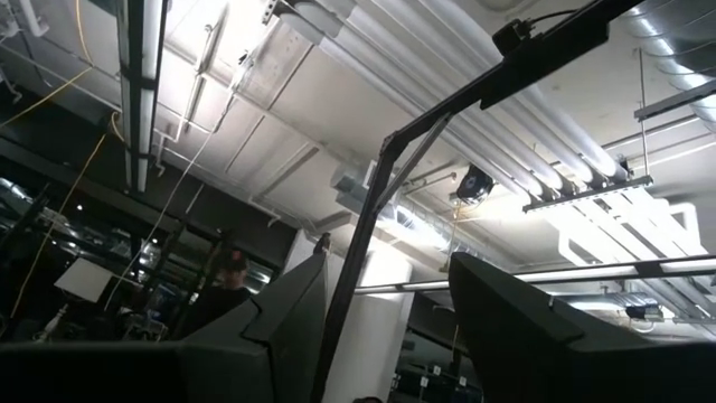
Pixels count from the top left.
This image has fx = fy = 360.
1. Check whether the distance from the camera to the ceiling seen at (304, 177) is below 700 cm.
Yes.
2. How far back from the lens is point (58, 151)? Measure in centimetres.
367.8
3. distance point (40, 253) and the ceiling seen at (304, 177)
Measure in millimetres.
2569
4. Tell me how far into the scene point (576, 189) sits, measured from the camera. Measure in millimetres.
1897
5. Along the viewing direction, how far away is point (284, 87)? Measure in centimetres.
247.2
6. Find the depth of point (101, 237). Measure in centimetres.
365.4
